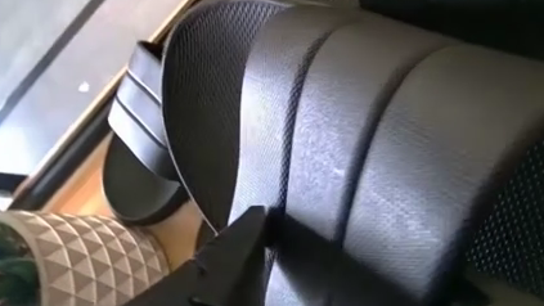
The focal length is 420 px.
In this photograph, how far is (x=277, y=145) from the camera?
99 millimetres

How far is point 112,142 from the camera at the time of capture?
1.255ft

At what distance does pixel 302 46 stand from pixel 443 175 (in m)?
0.044

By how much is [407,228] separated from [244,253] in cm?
3.0

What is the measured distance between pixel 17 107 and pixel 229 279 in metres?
2.118

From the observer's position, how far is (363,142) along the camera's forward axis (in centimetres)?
8.0

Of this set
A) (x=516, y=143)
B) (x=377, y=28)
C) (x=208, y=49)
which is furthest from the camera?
(x=208, y=49)

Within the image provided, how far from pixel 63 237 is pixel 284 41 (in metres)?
0.252

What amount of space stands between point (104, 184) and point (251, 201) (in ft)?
0.980

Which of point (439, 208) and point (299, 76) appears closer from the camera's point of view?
point (439, 208)

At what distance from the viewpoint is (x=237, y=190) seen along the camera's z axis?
115 mm

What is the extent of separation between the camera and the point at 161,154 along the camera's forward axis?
326 mm

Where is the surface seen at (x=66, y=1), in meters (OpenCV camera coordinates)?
(-0.911, -0.670, 1.862)

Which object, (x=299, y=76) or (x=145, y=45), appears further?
(x=145, y=45)

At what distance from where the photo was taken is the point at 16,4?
6.587 ft

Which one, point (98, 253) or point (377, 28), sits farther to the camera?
point (98, 253)

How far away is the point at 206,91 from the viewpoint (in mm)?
138

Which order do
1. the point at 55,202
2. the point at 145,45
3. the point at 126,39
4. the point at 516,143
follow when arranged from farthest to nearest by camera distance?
the point at 126,39 > the point at 55,202 > the point at 145,45 > the point at 516,143

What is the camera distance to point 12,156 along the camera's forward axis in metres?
1.802

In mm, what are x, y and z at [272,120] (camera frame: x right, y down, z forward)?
(0, -8, 100)

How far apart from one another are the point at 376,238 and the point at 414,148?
0.062 ft

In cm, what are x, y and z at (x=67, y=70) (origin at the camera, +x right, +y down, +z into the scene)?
(-85.8, -34.9, 176.7)

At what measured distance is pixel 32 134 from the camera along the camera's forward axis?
1775 mm
